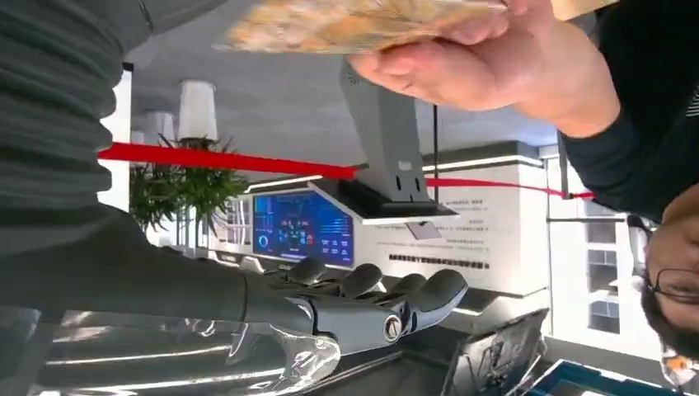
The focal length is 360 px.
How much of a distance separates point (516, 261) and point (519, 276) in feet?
0.792

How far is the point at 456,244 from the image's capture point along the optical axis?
20.374ft

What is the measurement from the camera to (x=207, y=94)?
2.942 m

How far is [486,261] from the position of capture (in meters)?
5.845

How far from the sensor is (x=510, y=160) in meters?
5.582

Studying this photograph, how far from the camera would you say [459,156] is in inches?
240.98

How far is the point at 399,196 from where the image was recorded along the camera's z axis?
1.206m

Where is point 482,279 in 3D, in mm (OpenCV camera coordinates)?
(2188, 1302, 5877)

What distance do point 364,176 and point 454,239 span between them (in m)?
5.333

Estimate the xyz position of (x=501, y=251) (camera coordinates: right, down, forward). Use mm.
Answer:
(2424, 813, 5692)

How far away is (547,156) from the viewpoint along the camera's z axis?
5.936m

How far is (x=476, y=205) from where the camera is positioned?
236.03 inches

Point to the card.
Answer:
(354, 23)

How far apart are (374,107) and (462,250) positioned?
17.611ft
